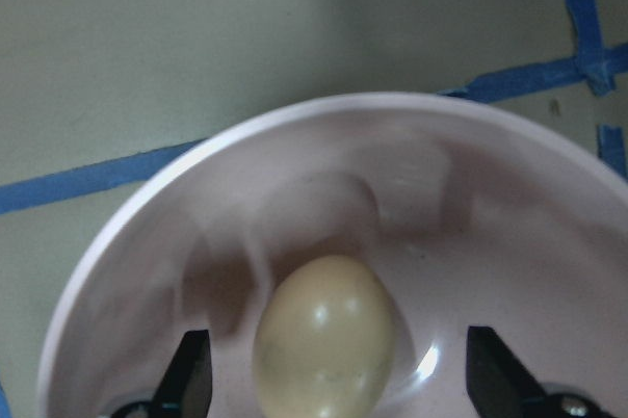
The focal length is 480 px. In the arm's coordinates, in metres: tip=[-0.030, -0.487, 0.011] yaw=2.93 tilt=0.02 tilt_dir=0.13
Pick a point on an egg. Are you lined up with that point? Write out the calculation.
Egg: pixel (323, 341)
Going straight down, the gripper lands at: (335, 346)
Offset right in the image ~ -0.004 m
Offset up in the image ~ 0.011 m
Image right, in the arm's axes = (cos(yaw), sin(yaw)) = (cos(2.93), sin(2.93)) = (-0.978, 0.210)
Image up, in the arm's axes = (-sin(yaw), cos(yaw)) = (-0.210, -0.978)
Move = offset right * image right + offset up * image up = -0.004 * (-0.978, 0.210) + 0.011 * (-0.210, -0.978) = (0.002, -0.012) m
New position = tip + move = (-0.030, -0.487) + (0.002, -0.012) = (-0.028, -0.499) m
Length of the move = sqrt(0.002**2 + (-0.012)**2) = 0.012 m
Lined up (within 0.02 m)? 0.012 < 0.02, so yes
